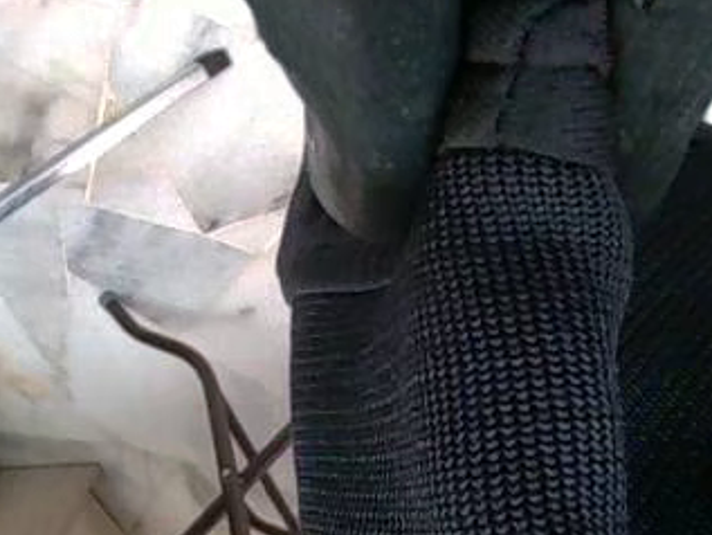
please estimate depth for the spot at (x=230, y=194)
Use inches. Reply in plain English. Looking through the camera, the spot at (x=230, y=194) is about 45 in away.
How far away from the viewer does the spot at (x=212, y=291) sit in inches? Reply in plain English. Seen from the camera, the spot at (x=212, y=291) lies at a depth of 50 in.
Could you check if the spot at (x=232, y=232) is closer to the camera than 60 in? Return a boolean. true
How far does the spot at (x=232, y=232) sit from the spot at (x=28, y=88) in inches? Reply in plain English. The actual distance between the spot at (x=28, y=88) and the spot at (x=232, y=232) is close to 12 in.
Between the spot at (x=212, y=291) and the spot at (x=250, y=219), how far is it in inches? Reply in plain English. The spot at (x=250, y=219) and the spot at (x=212, y=291) are 6 in apart.
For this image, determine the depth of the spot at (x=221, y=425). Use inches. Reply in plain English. Measured from the camera, the spot at (x=221, y=425) is 43 in away.
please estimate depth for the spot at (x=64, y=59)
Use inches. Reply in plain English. The scene depth at the spot at (x=64, y=59) is 43 in.
